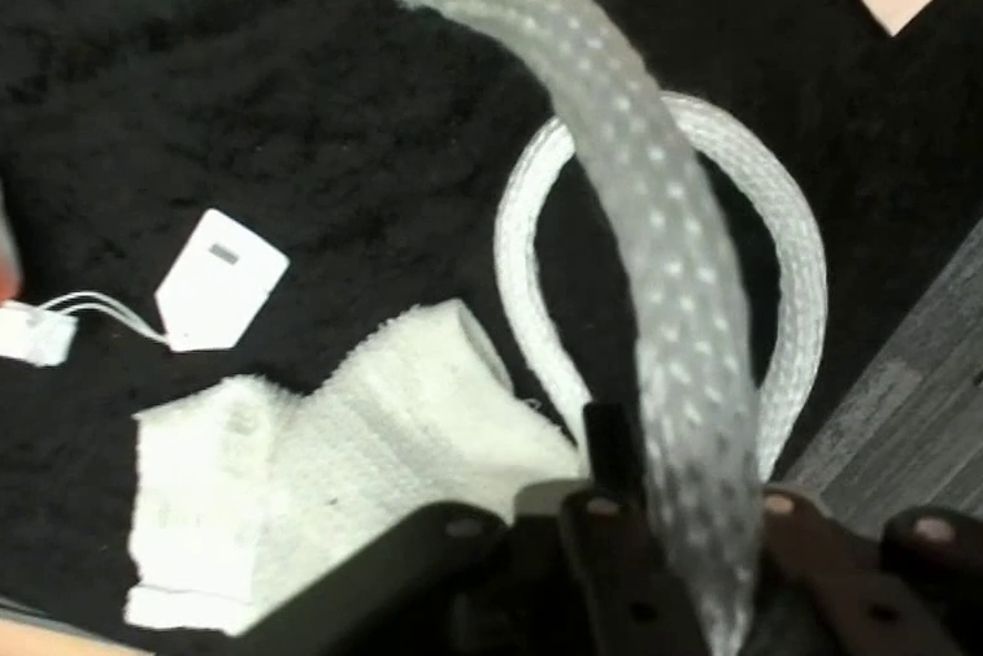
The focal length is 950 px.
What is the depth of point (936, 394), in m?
1.370
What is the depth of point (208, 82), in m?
0.315
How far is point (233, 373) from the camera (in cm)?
35.6
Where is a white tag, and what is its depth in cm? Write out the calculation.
Position in the image: (229, 269)
Edge pixels: (172, 265), (252, 316)
Size in the image = √((252 - 172)² + (316 - 265)²) = 95 px
True size ≈ 3.3 cm
Depth = focal length · true size / size in the image = 950 · 3.3 / 95 = 33.0 cm
